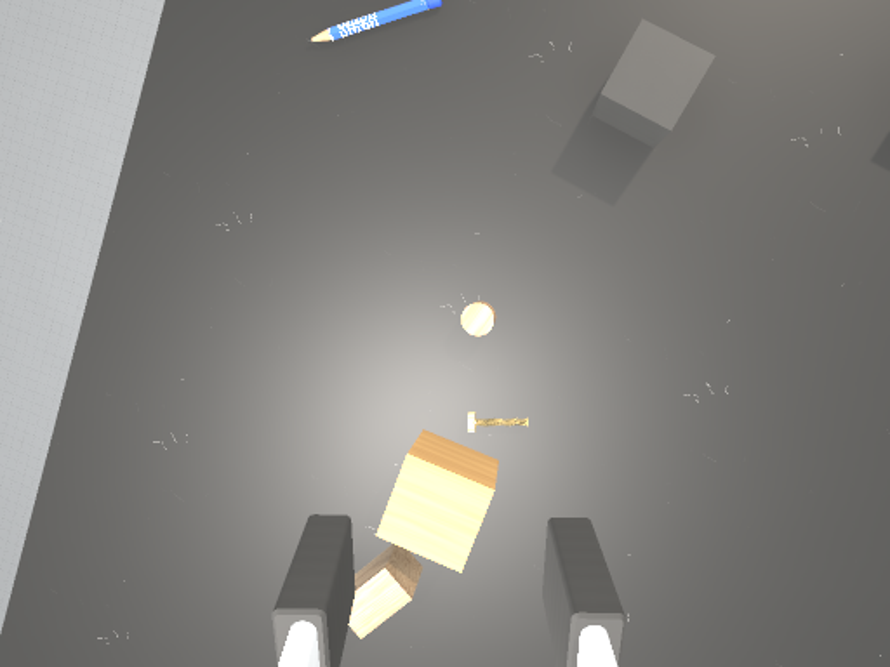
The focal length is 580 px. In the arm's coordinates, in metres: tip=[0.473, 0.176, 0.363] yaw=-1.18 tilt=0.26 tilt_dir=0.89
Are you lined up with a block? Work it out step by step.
Block: at (440, 499)
Going straight down, the gripper lands at: (507, 342)
Offset right in the image ≈ -0.038 m
Offset up in the image ≈ -0.092 m
Image right, in the arm's axes = (cos(yaw), sin(yaw)) = (cos(-1.18), sin(-1.18)) = (0.381, -0.925)
Image up, in the arm's axes = (-sin(yaw), cos(yaw)) = (0.925, 0.381)
Move = offset right × image right + offset up × image up = -0.038 × (0.381, -0.925) + (-0.092) × (0.925, 0.381) = (-0.100, 0.000) m
New position = tip + move = (0.473, 0.176) + (-0.100, 0.000) = (0.373, 0.176) m
Length of the move = √((-0.100)² + 0.000²) = 0.100 m
Lined up (within 0.02 m)? 0.100 ≥ 0.02, so no
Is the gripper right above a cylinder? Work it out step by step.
Cylinder: at (478, 318)
Going straight down, the gripper lands at: (507, 342)
Offset right in the image ≈ -0.018 m
Offset up in the image ≈ 0.018 m
Image right, in the arm's axes = (cos(yaw), sin(yaw)) = (cos(-1.18), sin(-1.18)) = (0.381, -0.925)
Image up, in the arm's axes = (-sin(yaw), cos(yaw)) = (0.925, 0.381)
Move = offset right × image right + offset up × image up = -0.018 × (0.381, -0.925) + 0.018 × (0.925, 0.381) = (0.010, 0.024) m
New position = tip + move = (0.473, 0.176) + (0.010, 0.024) = (0.483, 0.200) m
Length of the move = √(0.010² + 0.024²) = 0.026 m
Lined up (within 0.02 m)? 0.026 ≥ 0.02, so no
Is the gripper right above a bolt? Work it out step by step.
Bolt: at (492, 422)
Going straight down, the gripper lands at: (507, 342)
Offset right in the image ≈ -0.009 m
Offset up in the image ≈ -0.056 m
Image right, in the arm's axes = (cos(yaw), sin(yaw)) = (cos(-1.18), sin(-1.18)) = (0.381, -0.925)
Image up, in the arm's axes = (-sin(yaw), cos(yaw)) = (0.925, 0.381)
Move = offset right × image right + offset up × image up = -0.009 × (0.381, -0.925) + (-0.056) × (0.925, 0.381) = (-0.055, -0.013) m
New position = tip + move = (0.473, 0.176) + (-0.055, -0.013) = (0.418, 0.163) m
Length of the move = √((-0.055)² + (-0.013)²) = 0.057 m
Lined up (within 0.02 m)? 0.057 ≥ 0.02, so no
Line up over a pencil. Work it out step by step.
Pencil: at (376, 19)
Going straight down, the gripper lands at: (507, 342)
Offset right in the image ≈ -0.092 m
Offset up in the image ≈ 0.216 m
Image right, in the arm's axes = (cos(yaw), sin(yaw)) = (cos(-1.18), sin(-1.18)) = (0.381, -0.925)
Image up, in the arm's axes = (-sin(yaw), cos(yaw)) = (0.925, 0.381)
Move = offset right × image right + offset up × image up = -0.092 × (0.381, -0.925) + 0.216 × (0.925, 0.381) = (0.165, 0.167) m
New position = tip + move = (0.473, 0.176) + (0.165, 0.167) = (0.638, 0.343) m
Length of the move = √(0.165² + 0.167²) = 0.235 m
Lined up before the move (within 0.02 m)? 0.235 ≥ 0.02, so no
